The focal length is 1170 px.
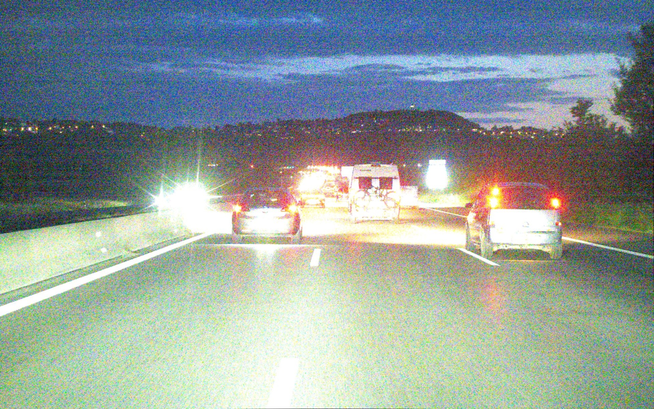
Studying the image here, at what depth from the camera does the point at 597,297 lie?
16134mm

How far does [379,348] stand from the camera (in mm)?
10984

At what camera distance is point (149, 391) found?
8.54 meters

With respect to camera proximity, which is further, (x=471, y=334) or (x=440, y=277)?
(x=440, y=277)

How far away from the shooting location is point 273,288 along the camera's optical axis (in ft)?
56.6

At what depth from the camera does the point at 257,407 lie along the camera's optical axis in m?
8.03

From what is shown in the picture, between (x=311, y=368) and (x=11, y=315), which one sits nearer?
(x=311, y=368)

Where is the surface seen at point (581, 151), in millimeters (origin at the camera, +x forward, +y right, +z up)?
(72867, 16054, 3051)

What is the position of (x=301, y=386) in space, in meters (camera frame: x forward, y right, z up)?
(8.88, -0.18, -1.41)

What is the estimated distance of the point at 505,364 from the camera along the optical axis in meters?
10.0

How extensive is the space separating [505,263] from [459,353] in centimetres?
1254

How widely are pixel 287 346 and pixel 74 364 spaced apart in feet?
7.24

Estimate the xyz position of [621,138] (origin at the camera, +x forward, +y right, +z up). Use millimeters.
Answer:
(61185, 15556, 3198)

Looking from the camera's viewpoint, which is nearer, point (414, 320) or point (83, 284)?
point (414, 320)

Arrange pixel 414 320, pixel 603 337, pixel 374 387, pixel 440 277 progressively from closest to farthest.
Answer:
pixel 374 387 < pixel 603 337 < pixel 414 320 < pixel 440 277

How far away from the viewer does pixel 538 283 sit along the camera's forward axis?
1838 centimetres

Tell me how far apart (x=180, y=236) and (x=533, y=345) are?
22.0 m

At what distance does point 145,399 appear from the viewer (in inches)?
325

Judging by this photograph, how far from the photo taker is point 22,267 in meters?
17.0

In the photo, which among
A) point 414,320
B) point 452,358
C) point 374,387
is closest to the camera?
point 374,387

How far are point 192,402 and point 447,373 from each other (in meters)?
2.40

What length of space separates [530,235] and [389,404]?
50.4 feet

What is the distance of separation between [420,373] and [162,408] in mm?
2506
